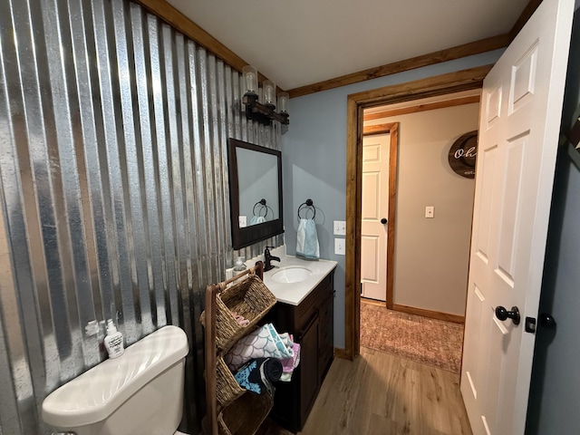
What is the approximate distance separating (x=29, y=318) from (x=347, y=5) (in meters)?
1.71

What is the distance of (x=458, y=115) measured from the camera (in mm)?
2258

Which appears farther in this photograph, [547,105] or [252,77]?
[252,77]

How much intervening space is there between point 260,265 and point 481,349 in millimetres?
1270

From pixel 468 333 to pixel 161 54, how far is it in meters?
2.35

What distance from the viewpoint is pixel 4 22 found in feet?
2.15

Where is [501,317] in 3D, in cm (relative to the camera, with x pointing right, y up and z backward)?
(84, -40, -93)

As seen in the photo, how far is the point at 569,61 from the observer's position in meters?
0.85

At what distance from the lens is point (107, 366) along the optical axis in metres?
0.84

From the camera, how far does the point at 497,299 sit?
1083mm

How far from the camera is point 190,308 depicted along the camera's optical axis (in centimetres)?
123

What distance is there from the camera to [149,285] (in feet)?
3.42

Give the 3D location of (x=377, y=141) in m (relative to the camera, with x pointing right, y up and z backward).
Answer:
(1.00, 0.86, -2.68)

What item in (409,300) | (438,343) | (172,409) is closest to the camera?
(172,409)

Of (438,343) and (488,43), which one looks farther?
(438,343)

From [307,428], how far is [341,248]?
1.17 metres

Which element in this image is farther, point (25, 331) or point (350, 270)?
point (350, 270)

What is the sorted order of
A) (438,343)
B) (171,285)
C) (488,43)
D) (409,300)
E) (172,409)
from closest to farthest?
(172,409), (171,285), (488,43), (438,343), (409,300)

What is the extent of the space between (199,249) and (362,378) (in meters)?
1.58

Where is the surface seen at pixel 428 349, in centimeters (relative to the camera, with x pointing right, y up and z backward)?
(123, -117, -208)

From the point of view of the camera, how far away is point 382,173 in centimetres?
270

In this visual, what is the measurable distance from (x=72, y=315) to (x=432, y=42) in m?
2.16

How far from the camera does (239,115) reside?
1.55 metres
